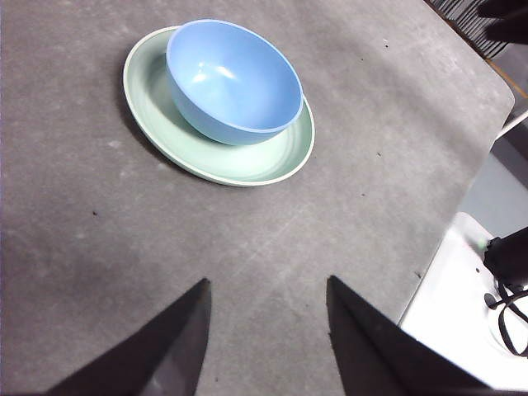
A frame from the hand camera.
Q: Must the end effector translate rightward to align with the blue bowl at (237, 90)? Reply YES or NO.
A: NO
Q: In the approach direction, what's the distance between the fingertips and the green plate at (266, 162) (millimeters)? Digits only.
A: 275
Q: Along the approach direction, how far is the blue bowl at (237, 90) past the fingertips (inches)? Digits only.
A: 12.8
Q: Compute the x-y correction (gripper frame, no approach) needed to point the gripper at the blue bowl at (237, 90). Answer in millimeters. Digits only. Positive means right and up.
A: [-38, 38]
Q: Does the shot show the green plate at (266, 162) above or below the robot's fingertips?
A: above
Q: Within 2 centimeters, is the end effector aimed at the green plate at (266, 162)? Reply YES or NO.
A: NO
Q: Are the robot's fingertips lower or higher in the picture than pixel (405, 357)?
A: higher
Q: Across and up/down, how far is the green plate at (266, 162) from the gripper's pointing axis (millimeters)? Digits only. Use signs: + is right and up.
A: [-5, -31]
